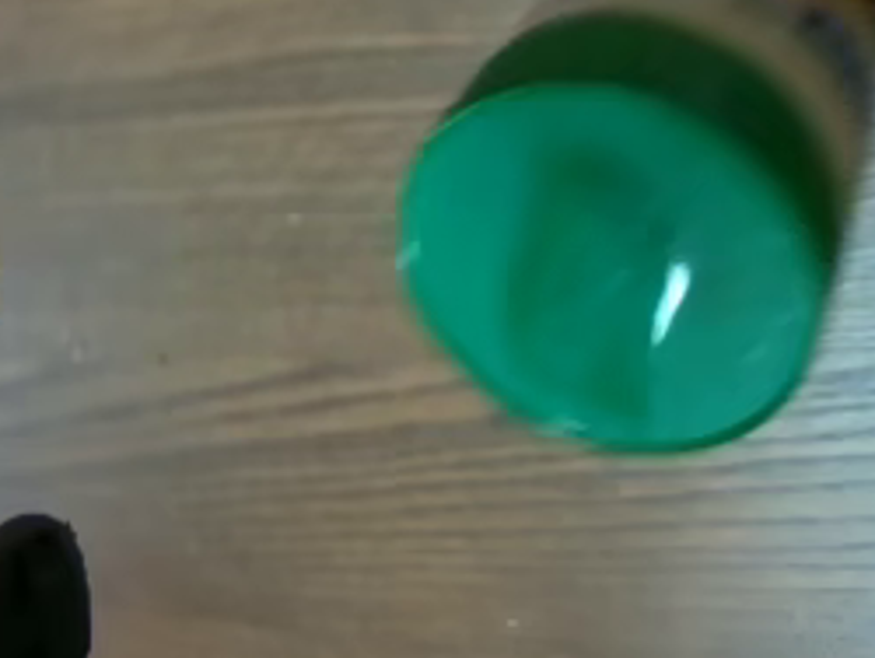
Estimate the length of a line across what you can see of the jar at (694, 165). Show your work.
Real span ≈ 5.8 cm
Opposite edges: (454, 106), (855, 206)
Apparent span = sqrt((855 - 454)^2 + (206 - 106)^2) = 413 px
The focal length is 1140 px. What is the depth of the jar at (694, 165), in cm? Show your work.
Depth = focal length * real span / apparent span = 1140 * 5.8 / 413 = 16.0 cm
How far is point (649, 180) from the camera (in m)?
0.145
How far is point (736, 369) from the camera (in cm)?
15.2
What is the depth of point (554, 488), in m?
0.315
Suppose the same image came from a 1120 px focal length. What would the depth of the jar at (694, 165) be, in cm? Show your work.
Depth = focal length * real span / apparent span = 1120 * 5.8 / 413 = 15.7 cm
